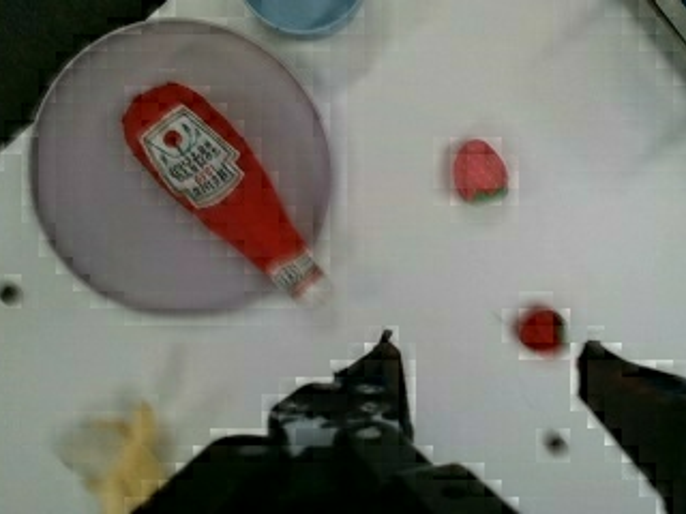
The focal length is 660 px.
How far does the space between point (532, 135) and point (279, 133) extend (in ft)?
0.693

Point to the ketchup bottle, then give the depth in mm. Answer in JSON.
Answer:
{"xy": [219, 193], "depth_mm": 515}

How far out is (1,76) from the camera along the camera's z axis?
47.37 inches

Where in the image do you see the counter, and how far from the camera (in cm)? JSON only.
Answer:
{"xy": [416, 247], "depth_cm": 55.0}

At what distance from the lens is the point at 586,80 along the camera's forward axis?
54.8 centimetres

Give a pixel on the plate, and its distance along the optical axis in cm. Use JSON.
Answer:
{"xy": [95, 230], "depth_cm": 55.1}

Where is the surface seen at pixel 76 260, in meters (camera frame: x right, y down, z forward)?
(-0.216, 0.003, 0.546)

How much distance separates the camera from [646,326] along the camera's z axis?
21.46 inches

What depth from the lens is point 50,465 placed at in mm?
555

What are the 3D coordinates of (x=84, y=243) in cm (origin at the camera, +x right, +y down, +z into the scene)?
(-21.1, -1.1, 55.1)

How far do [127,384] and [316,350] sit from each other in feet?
0.521

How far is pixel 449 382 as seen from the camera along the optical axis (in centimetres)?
54.8

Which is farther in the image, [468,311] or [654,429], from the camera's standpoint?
[468,311]

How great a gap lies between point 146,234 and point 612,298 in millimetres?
390

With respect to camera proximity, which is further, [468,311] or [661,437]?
[468,311]

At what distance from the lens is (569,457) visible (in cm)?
54.2

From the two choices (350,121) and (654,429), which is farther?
(350,121)

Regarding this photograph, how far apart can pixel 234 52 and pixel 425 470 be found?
486mm

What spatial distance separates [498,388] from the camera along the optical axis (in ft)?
1.794

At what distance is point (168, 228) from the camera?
55.4cm
